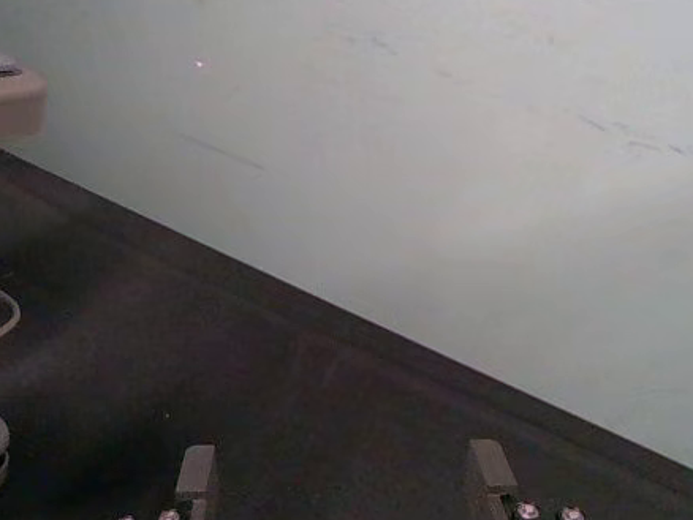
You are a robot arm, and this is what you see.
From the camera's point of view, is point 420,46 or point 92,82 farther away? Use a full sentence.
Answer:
Of the pair point 92,82 and point 420,46, the one farther out is point 92,82.
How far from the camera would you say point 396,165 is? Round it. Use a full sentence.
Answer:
From the lens, point 396,165 is about 0.71m away.
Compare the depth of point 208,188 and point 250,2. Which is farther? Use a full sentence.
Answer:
In terms of distance to the camera, between point 208,188 and point 250,2 the larger belongs to point 208,188.
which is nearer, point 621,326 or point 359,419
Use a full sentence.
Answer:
From the camera's viewpoint, the closer of point 621,326 and point 359,419 is point 359,419.
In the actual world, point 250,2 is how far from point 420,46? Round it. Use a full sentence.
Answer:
The real-world distance between point 250,2 and point 420,46 is approximately 0.19m.
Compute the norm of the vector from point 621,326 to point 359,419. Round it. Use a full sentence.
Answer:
Taking depth into account, point 621,326 and point 359,419 are 0.48m apart.
